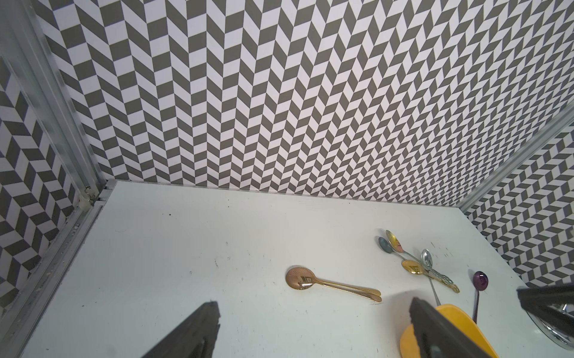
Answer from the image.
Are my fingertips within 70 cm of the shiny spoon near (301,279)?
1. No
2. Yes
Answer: 2
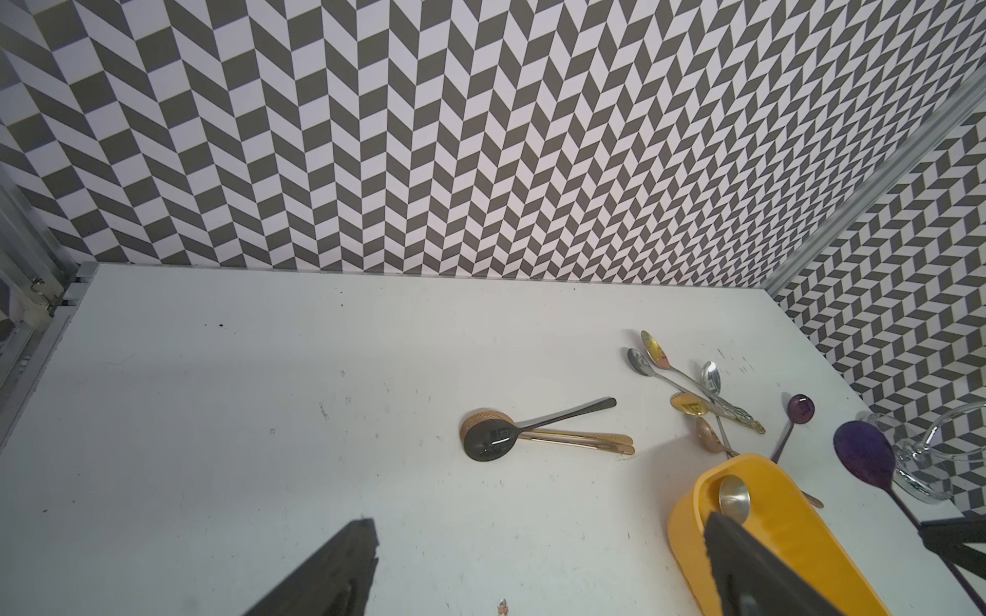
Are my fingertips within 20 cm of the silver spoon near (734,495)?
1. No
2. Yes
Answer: 1
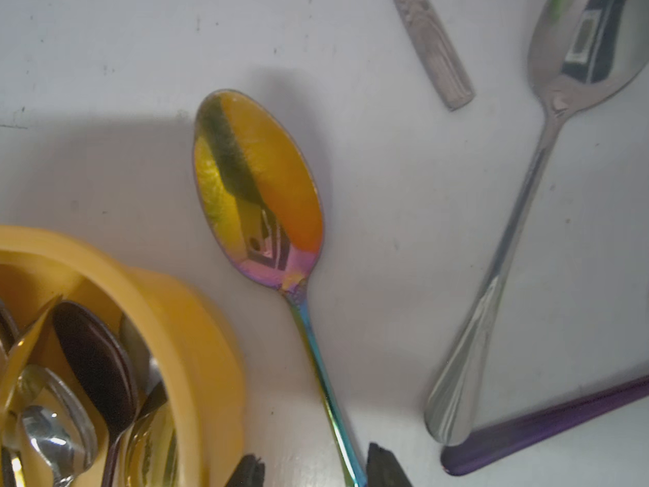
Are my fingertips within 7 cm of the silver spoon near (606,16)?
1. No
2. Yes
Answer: 1
